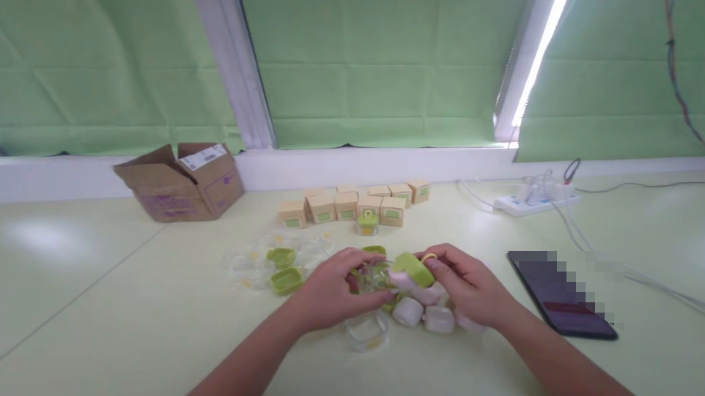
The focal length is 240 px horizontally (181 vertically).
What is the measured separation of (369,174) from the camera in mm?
739

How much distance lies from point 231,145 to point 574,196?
3.300ft

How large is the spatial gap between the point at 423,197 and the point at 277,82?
58.0cm

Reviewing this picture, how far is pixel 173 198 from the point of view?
568mm

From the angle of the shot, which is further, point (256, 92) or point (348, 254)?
point (256, 92)

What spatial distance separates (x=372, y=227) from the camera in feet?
1.67

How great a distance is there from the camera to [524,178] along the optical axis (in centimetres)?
74.1

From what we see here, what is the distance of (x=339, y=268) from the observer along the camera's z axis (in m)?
0.29

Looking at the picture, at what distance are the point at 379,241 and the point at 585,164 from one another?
70.0 cm

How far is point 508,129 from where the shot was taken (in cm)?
69.3

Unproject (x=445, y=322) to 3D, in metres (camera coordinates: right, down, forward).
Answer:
(0.119, 0.207, 0.321)

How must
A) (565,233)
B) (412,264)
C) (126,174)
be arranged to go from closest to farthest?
(412,264) → (565,233) → (126,174)

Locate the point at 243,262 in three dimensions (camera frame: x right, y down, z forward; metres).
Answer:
(-0.190, 0.147, 0.457)

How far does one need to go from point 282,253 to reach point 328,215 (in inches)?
5.93

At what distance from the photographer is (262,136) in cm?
70.4

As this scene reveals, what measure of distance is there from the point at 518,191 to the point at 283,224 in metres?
0.58

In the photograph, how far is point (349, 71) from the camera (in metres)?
0.63

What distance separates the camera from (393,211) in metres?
0.53

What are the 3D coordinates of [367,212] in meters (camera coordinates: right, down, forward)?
(0.032, 0.040, 0.508)

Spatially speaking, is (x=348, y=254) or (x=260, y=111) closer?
(x=348, y=254)

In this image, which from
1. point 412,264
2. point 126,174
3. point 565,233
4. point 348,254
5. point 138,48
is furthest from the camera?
point 138,48

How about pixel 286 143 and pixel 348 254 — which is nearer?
pixel 348 254

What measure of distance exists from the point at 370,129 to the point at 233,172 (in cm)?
44.1
